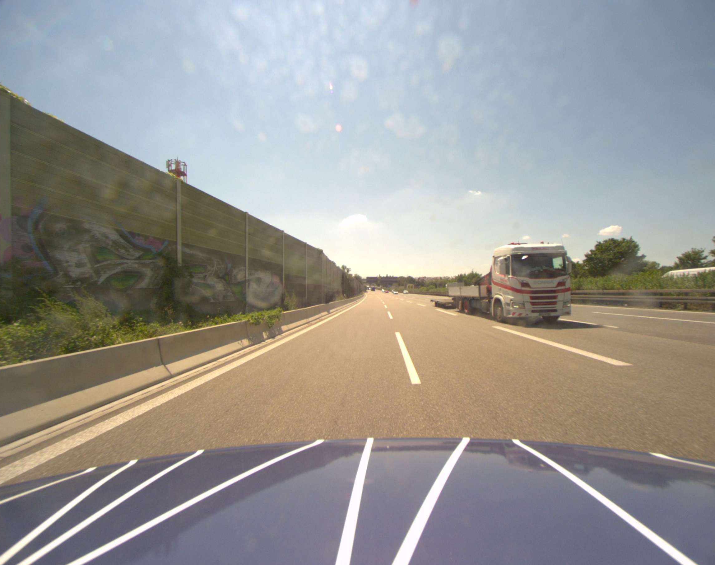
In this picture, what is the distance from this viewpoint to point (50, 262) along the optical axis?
623cm

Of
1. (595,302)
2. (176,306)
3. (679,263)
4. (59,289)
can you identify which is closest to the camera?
(59,289)

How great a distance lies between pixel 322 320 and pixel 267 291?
4057 millimetres

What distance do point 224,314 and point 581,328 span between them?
46.4 ft

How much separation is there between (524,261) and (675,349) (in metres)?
7.15

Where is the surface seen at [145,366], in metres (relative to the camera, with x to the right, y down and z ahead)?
(-3.87, 1.54, 5.31)

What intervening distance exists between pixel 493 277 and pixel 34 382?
14548mm

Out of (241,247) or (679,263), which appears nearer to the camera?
(241,247)

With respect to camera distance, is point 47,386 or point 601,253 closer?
point 47,386

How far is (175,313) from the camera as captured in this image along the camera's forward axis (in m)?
8.95

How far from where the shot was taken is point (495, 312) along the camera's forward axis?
13335 mm

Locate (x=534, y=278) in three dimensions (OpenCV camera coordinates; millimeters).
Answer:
(8557, -183, 13291)

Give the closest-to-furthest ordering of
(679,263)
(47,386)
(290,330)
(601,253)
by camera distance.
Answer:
(47,386) < (290,330) < (679,263) < (601,253)

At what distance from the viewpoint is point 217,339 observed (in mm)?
7538

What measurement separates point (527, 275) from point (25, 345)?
16213mm

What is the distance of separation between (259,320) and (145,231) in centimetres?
411

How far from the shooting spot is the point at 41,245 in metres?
6.07

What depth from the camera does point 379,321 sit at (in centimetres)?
1624

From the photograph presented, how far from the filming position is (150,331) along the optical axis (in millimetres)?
6835

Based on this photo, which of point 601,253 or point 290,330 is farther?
point 601,253

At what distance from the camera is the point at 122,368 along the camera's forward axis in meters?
4.85

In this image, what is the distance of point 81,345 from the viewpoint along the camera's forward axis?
16.0ft

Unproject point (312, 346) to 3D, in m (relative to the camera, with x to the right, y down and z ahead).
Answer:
(-1.44, 2.07, 9.07)
